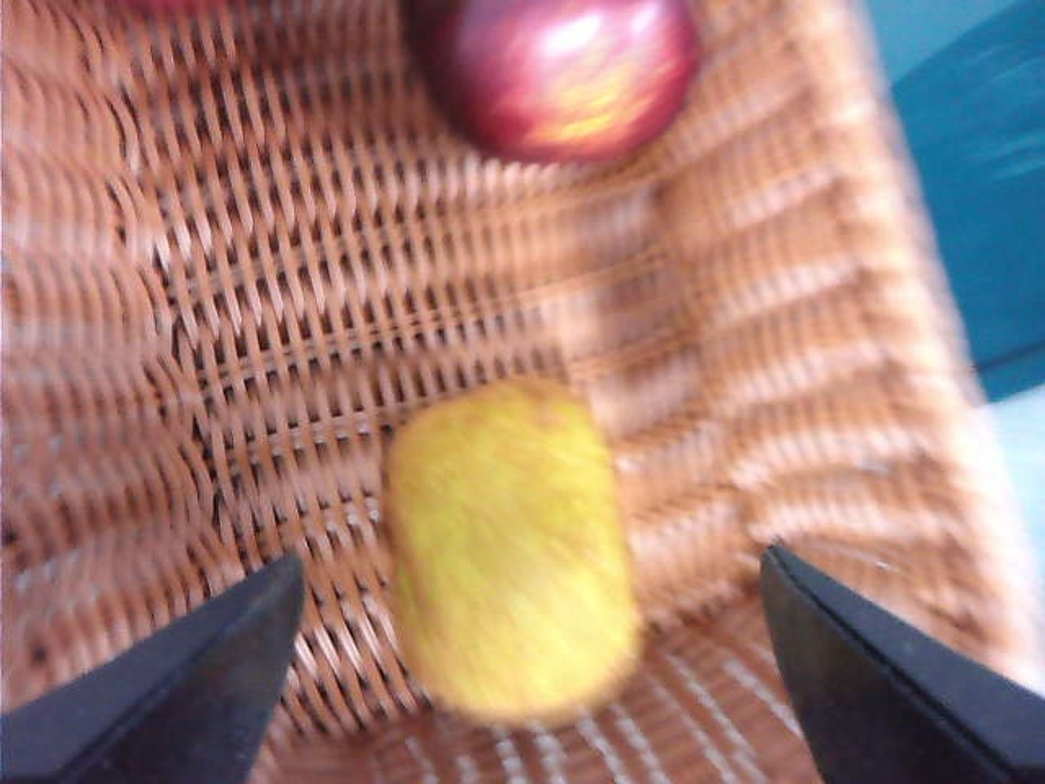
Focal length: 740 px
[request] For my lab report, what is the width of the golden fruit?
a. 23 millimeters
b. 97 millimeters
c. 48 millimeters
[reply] c.
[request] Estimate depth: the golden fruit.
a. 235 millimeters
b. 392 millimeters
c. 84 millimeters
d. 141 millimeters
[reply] d.
